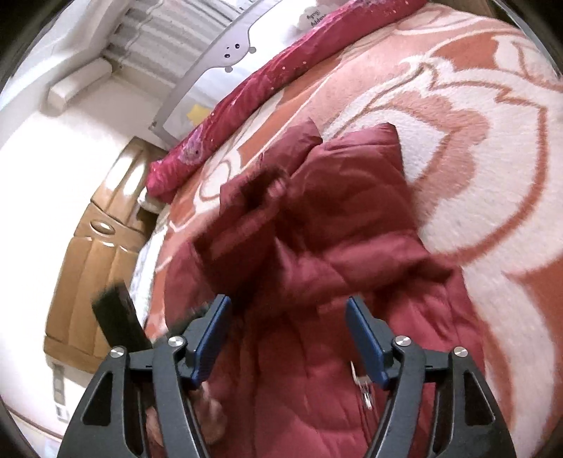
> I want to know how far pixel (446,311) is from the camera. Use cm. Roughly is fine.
~11 centimeters
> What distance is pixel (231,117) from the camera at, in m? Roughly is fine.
~0.81 meters
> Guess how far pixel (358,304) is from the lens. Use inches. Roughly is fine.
~4 inches
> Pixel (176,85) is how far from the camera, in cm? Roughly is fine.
~110 centimeters
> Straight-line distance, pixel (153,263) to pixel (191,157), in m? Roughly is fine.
~0.55 meters
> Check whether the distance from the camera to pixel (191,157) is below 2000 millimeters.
Yes
